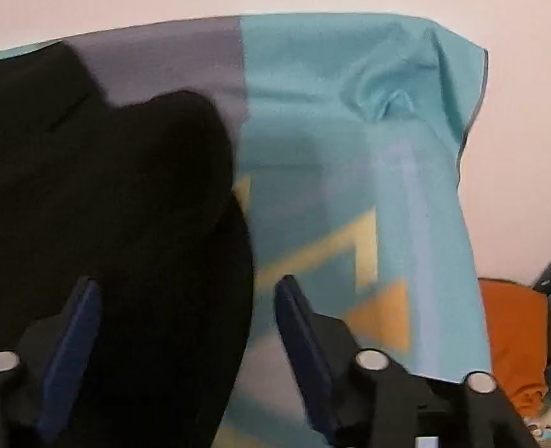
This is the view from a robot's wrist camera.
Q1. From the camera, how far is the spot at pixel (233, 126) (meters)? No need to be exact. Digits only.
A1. 0.25

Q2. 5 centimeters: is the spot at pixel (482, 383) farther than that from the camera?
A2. yes

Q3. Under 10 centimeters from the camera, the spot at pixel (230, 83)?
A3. no

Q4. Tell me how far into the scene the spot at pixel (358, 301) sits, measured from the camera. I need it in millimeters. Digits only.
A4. 175

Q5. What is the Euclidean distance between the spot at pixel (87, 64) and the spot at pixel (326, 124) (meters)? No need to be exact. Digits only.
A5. 0.19

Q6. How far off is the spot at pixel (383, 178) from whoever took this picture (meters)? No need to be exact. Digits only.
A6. 0.21

